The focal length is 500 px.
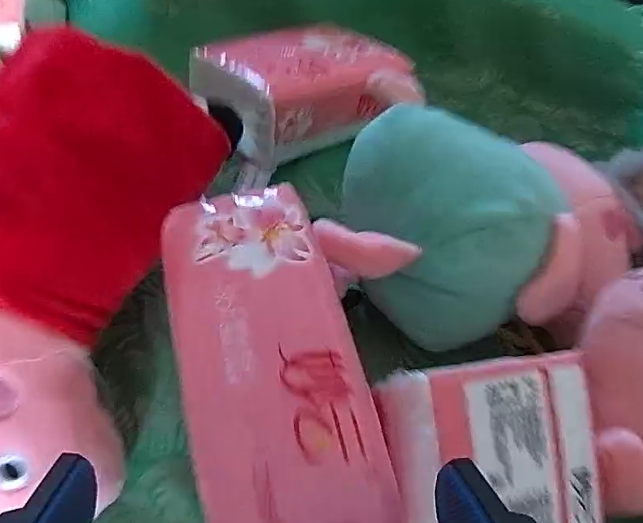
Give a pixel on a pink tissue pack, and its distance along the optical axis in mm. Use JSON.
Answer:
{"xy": [273, 380], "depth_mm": 122}

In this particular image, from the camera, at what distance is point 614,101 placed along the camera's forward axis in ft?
1.32

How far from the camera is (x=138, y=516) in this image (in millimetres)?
172

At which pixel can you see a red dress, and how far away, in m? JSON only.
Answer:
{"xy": [5, 297], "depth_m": 0.136}

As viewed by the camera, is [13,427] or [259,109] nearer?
[13,427]

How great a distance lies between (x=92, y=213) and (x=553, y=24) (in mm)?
386

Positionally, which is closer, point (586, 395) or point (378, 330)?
point (586, 395)

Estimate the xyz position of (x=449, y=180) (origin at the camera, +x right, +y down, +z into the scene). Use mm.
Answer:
(49, -32, 187)

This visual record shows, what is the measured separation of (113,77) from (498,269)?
15.8 centimetres

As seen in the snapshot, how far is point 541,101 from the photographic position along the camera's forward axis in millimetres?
407

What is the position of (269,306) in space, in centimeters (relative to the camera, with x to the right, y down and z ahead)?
(-1.4, 1.2, 13.5)

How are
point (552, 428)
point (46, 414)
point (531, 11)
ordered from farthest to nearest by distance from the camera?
point (531, 11) > point (552, 428) > point (46, 414)

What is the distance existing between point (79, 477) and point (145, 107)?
12.2 cm

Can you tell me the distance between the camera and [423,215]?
7.27 inches

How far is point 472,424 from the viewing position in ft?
0.51

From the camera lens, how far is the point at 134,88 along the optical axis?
156mm

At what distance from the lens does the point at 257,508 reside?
103 mm

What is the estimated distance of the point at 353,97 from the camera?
28.0 cm

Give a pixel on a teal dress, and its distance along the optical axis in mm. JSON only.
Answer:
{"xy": [461, 239], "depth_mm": 184}

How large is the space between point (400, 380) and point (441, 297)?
0.05m
